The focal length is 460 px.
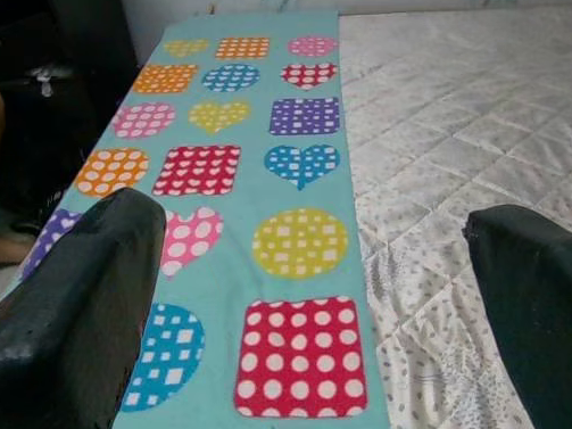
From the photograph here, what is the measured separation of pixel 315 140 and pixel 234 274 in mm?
329

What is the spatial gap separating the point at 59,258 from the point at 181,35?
1.263 m

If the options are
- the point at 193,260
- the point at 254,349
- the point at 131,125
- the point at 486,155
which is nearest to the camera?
the point at 254,349

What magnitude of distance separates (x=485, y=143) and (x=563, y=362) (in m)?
0.794

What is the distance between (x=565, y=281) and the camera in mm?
70

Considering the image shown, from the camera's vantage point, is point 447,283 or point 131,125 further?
point 131,125

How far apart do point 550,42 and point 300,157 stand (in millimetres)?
730

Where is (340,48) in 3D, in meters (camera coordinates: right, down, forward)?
(0.135, -0.409, 1.119)

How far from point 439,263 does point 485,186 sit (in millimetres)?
183

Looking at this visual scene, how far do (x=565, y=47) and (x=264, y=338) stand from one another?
99.4 centimetres

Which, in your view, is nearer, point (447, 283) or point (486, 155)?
point (447, 283)

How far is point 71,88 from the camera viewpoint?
113.1 centimetres

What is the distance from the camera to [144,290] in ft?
0.286

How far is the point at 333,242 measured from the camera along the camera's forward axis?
643mm

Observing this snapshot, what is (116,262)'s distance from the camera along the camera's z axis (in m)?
0.071

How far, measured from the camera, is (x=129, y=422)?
0.476m

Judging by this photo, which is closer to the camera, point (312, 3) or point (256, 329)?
point (256, 329)

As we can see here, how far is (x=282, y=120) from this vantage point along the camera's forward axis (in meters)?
0.889

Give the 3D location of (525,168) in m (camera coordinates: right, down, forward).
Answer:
(0.383, -0.073, 0.735)

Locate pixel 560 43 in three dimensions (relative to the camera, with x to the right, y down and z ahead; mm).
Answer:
(642, -400, 1067)

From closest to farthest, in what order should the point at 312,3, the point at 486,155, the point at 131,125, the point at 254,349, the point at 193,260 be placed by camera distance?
the point at 254,349 → the point at 193,260 → the point at 486,155 → the point at 131,125 → the point at 312,3

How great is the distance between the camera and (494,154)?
769mm

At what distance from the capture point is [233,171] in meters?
0.780
